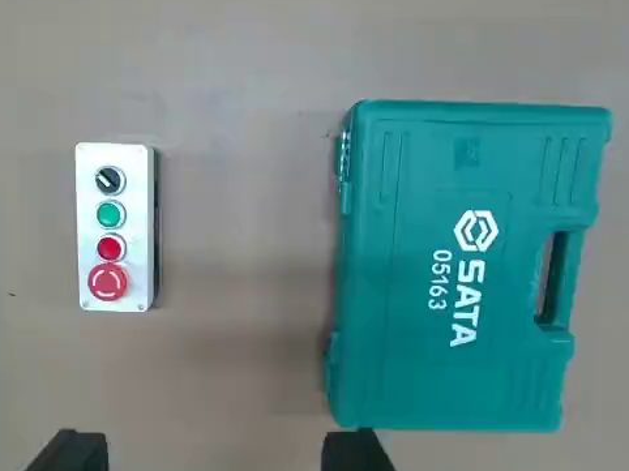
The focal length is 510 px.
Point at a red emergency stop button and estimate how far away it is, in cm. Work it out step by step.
Pixel: (108, 278)
Endpoints: (88, 281), (128, 281)
Span in pixels = 128 − 88 = 40 px
Real span ≈ 4.0 cm
Distance = focal length × real span ÷ span in pixels = 510 × 4.0 ÷ 40 = 51.0 cm
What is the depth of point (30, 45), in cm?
53.1
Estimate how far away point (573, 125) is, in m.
0.479
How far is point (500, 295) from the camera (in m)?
0.515
